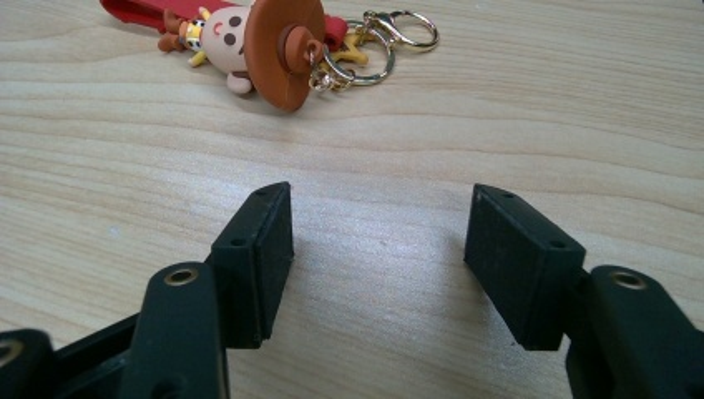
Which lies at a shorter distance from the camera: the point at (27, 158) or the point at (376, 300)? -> the point at (376, 300)
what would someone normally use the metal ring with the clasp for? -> It's normally used to hold keys or clip them onto a bag.
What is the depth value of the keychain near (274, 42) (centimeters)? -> 11 cm
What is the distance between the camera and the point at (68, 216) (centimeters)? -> 11 cm
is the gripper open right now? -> Yes, it's open.
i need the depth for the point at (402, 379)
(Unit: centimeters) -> 9 cm
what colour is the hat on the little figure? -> The hat is brown.
